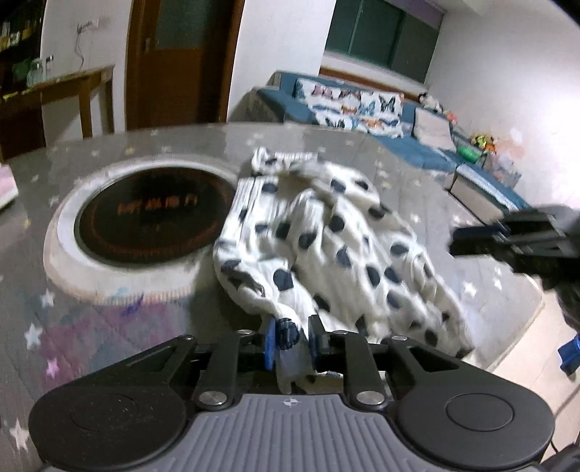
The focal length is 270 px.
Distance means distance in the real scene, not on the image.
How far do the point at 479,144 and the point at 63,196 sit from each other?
3610mm

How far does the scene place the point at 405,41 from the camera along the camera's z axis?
2.477 metres

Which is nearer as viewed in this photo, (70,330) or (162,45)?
(70,330)

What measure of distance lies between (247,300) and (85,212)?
0.288 m

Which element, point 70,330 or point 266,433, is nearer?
point 266,433

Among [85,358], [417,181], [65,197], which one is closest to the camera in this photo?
[85,358]

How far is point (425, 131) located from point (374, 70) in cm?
96.3

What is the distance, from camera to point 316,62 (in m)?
1.955

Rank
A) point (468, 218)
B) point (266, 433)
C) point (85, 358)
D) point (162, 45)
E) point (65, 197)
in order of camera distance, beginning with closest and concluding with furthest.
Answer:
point (266, 433), point (85, 358), point (65, 197), point (468, 218), point (162, 45)

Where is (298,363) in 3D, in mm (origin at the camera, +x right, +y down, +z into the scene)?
(4, 59, 140)

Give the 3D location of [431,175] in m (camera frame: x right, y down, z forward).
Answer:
(1.287, -0.744, 2.172)

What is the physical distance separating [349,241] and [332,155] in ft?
1.252

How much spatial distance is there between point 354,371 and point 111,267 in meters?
0.264

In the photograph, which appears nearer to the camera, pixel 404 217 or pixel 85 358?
pixel 85 358

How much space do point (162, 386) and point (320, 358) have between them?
6.1 centimetres

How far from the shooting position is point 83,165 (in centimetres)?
37.4

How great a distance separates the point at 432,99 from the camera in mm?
2495

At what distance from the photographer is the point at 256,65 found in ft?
5.971

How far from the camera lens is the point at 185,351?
0.083m

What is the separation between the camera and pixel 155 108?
1.901 meters

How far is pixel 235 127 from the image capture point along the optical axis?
1.960 ft

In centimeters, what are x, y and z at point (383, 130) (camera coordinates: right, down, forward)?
(84.9, -115.8, 220.2)

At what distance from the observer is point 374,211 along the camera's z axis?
295 mm
